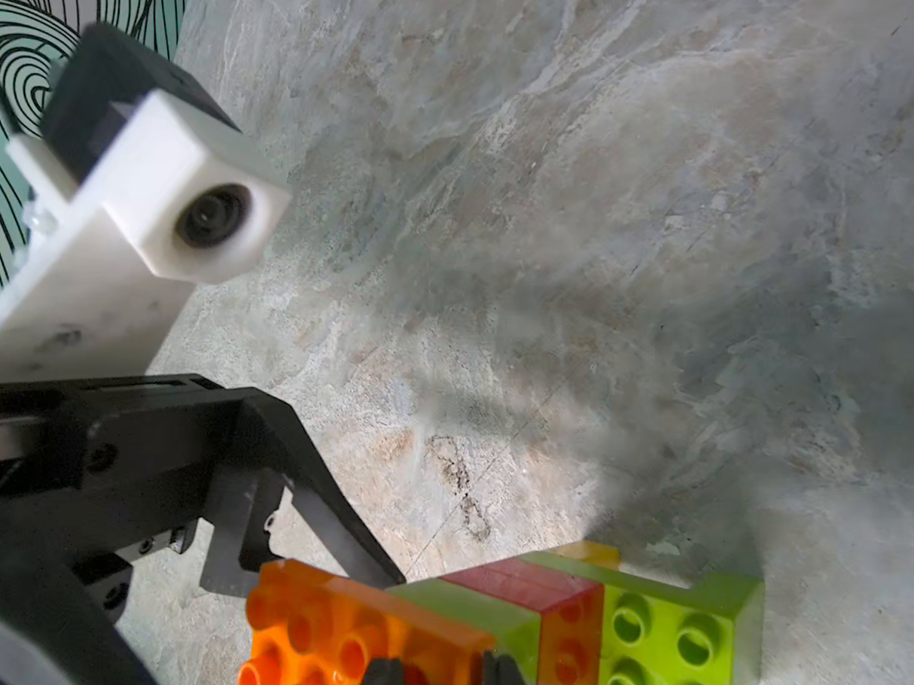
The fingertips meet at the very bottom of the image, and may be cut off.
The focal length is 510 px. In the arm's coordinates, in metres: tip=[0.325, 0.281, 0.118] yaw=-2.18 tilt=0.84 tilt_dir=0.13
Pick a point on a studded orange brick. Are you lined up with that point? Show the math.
Studded orange brick: pixel (322, 653)
Where the gripper would land if it went straight down: (436, 684)
Error right in the image ≈ -0.027 m
Error up in the image ≈ 0.001 m
Image right, in the arm's axes = (cos(yaw), sin(yaw)) = (cos(-2.18), sin(-2.18)) = (-0.572, -0.820)
Image up, in the arm's axes = (-sin(yaw), cos(yaw)) = (0.820, -0.572)
Move = error right * image right + error up * image up = -0.027 * (-0.572, -0.820) + 0.001 * (0.820, -0.572) = (0.016, 0.022) m
New position = tip + move = (0.325, 0.281) + (0.016, 0.022) = (0.341, 0.303) m
Length of the move = sqrt(0.016^2 + 0.022^2) = 0.027 m
Lined up (within 0.02 m)? 0.027 >= 0.02, so no
